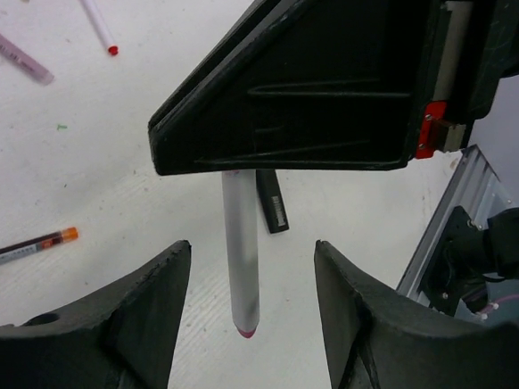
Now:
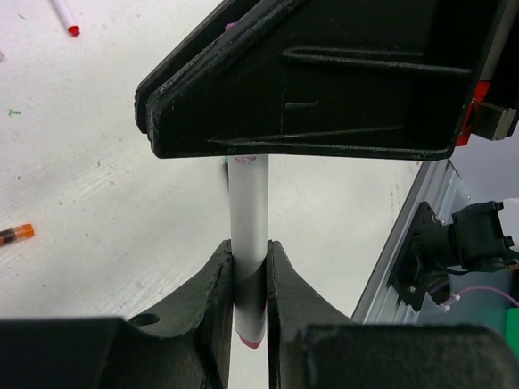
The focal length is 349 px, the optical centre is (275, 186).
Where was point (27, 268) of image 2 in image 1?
[71, 267]
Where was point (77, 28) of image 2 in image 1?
[115, 48]
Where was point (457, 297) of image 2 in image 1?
[496, 306]
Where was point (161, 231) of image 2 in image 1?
[191, 235]
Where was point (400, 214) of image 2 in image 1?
[433, 219]
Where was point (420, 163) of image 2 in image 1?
[455, 166]
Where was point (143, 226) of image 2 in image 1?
[174, 229]
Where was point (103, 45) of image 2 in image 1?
[139, 62]
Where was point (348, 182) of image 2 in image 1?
[376, 186]
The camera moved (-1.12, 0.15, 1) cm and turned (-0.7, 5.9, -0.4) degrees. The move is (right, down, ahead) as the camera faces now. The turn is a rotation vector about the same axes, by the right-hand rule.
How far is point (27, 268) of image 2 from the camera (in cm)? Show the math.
Same point in image 1: (71, 267)
Lens distortion: small
With the camera's turn undone = (71, 267) rotated by (0.7, -5.9, 0.4) degrees = (20, 266)
Shift in x = 20 - 27 = -7 px, too small to triangulate
Estimated depth ≈ 23.8 cm
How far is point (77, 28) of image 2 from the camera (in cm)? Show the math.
Same point in image 1: (115, 48)
Lens distortion: small
With the camera's turn undone = (115, 48) rotated by (0.7, -5.9, 0.4) degrees = (69, 34)
Shift in x = 69 - 77 = -8 px, too small to triangulate
Estimated depth ≈ 30.7 cm
